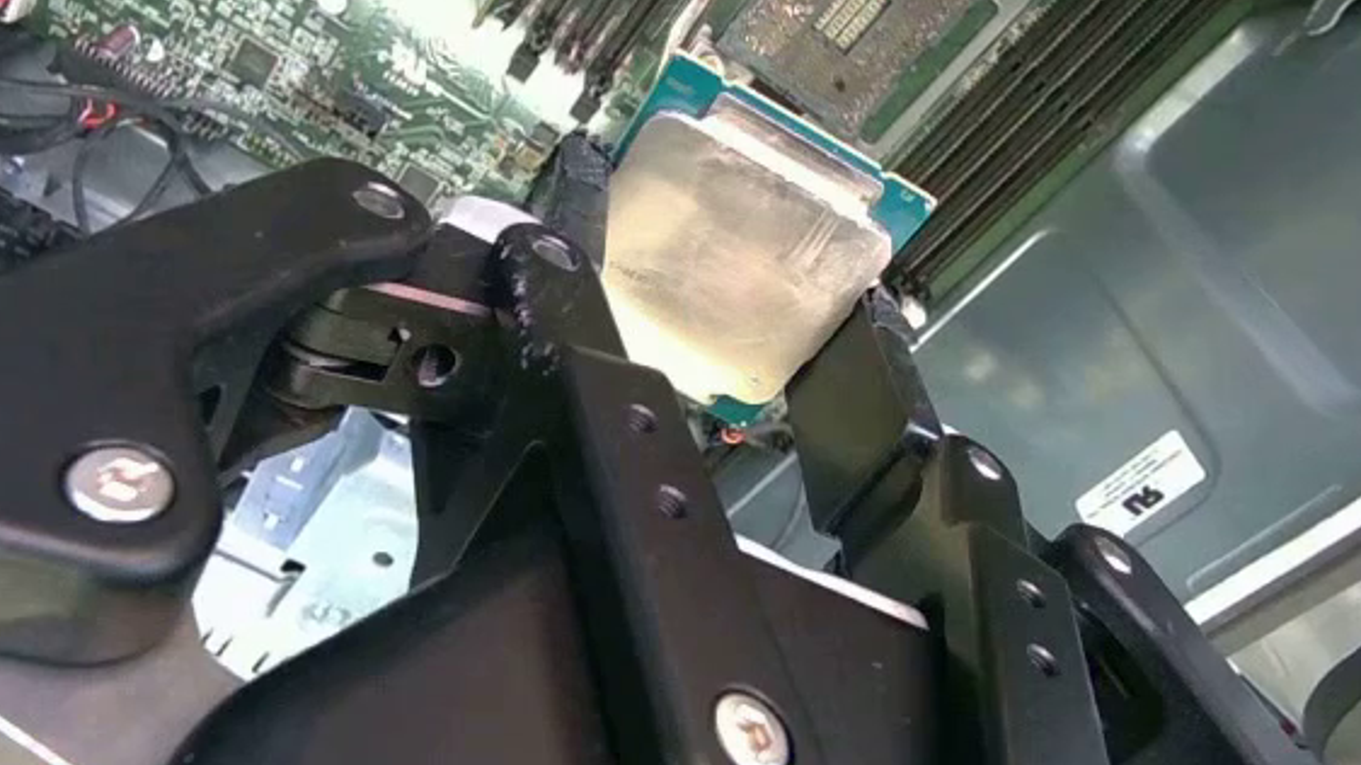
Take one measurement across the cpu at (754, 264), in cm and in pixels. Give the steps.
Physical span ~ 4.2 cm
Endpoints: (611, 179), (844, 318)
Span in pixels = sqrt((844 - 611)**2 + (318 - 179)**2) = 271 px
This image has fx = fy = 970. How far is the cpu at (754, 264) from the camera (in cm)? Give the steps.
Depth = focal length * physical span / span in pixels = 970 * 4.2 / 271 = 15.0 cm
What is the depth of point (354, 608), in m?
0.295
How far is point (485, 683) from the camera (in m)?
0.064
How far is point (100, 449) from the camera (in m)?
0.061
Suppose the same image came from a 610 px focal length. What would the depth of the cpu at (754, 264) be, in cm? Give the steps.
Depth = focal length * physical span / span in pixels = 610 * 4.2 / 271 = 9.5 cm
